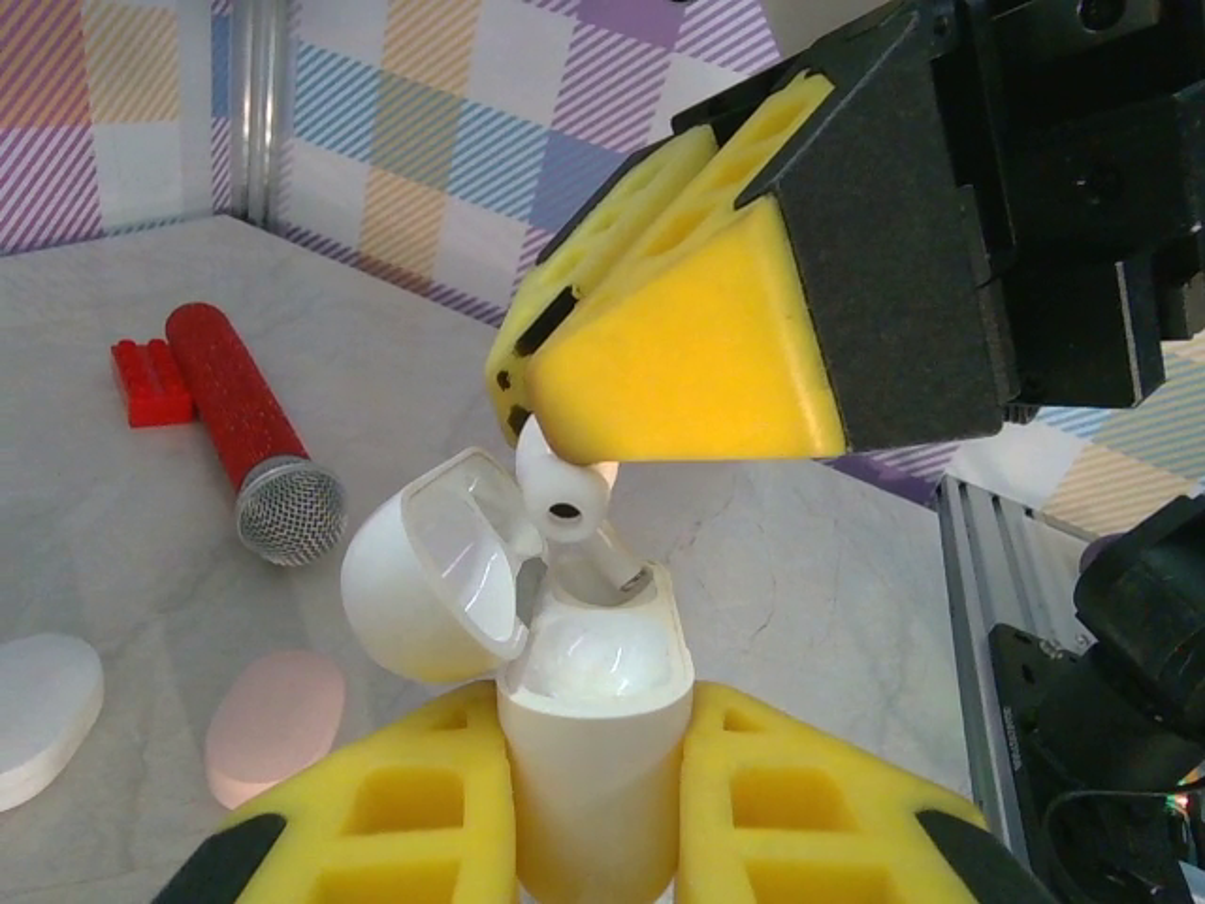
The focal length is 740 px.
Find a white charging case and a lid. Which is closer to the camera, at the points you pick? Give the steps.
White charging case: pixel (51, 686), depth: about 24.9 cm
Lid: pixel (433, 560), depth: about 7.4 cm
Depths: 7.4 < 24.9
Closer to the camera: lid
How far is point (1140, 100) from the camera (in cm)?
10.4
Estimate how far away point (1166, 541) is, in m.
0.32
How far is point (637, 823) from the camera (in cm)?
7.4
